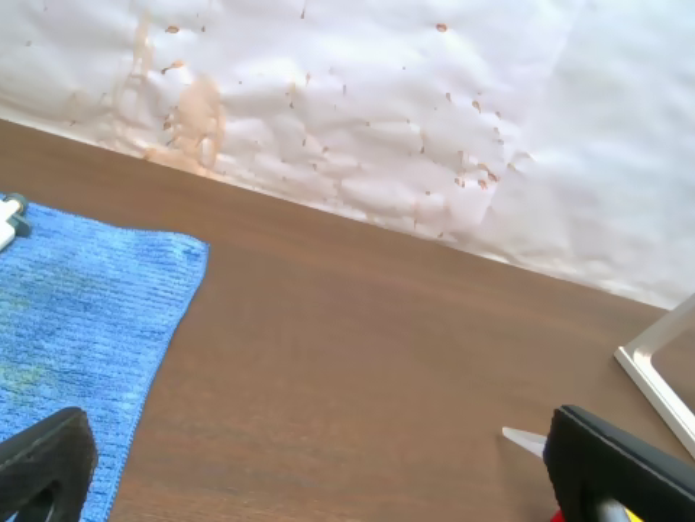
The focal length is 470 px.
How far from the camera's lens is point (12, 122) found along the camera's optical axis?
53.7cm

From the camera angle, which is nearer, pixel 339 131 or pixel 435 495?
pixel 435 495

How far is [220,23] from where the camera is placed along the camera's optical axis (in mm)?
518

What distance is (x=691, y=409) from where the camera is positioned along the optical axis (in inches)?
19.86

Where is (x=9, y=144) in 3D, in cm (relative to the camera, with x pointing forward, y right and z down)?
(49.0, -37.6, -13.0)

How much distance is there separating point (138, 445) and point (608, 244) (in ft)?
2.152

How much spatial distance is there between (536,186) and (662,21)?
0.218 m

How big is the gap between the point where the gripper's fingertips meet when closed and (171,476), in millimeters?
193

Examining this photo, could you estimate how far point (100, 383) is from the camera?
277mm

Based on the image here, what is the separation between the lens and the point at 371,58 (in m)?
0.547

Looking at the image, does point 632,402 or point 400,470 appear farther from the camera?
point 632,402

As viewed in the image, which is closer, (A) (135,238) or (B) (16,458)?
(B) (16,458)

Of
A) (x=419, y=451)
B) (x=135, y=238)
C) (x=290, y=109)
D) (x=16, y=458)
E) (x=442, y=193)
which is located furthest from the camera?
(x=442, y=193)

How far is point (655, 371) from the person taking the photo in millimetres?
515

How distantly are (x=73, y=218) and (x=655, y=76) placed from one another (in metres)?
0.662

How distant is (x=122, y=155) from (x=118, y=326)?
322 mm

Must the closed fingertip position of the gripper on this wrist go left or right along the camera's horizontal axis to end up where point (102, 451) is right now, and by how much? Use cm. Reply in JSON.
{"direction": "left", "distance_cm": 12.5}

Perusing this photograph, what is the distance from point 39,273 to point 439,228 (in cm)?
47.8

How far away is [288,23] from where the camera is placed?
52.4 cm

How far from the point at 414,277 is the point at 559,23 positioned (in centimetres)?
32.8

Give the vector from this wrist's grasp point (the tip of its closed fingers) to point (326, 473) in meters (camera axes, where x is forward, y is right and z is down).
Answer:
(0.189, -0.005, 0.093)

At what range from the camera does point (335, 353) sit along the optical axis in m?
0.384

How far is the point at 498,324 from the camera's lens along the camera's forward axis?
1.707 feet

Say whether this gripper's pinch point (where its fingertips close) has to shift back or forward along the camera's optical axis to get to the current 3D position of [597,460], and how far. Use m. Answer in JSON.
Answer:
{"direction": "back", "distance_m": 0.017}

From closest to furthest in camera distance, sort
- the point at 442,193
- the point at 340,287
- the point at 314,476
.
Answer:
the point at 314,476, the point at 340,287, the point at 442,193

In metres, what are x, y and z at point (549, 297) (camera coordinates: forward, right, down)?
(0.628, 0.260, 0.048)

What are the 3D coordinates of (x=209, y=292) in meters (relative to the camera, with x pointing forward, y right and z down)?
(0.393, -0.118, 0.027)
